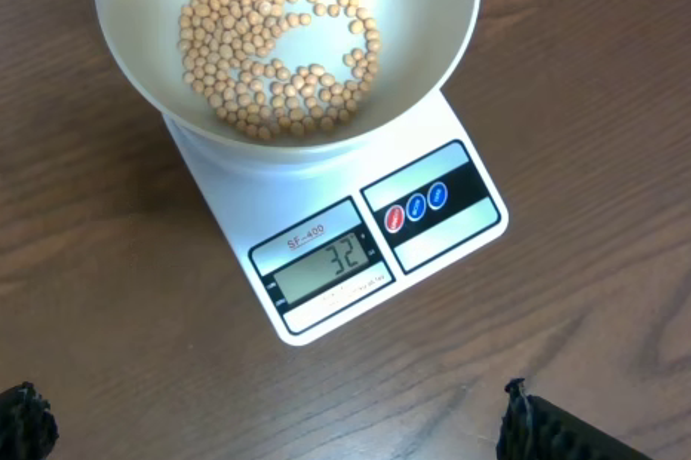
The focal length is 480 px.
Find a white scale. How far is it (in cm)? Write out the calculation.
Position in the image: (343, 227)
Edge pixels: (227, 237), (455, 116)
Apparent size = √((455 − 227)² + (237 − 116)²) = 258 px
Physical size ≈ 15.0 cm
Depth = focal length × physical size ÷ apparent size = 480 × 15.0 ÷ 258 = 27.9 cm
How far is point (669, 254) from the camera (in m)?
0.29
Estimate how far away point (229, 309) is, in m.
0.29
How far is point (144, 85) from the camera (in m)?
0.21
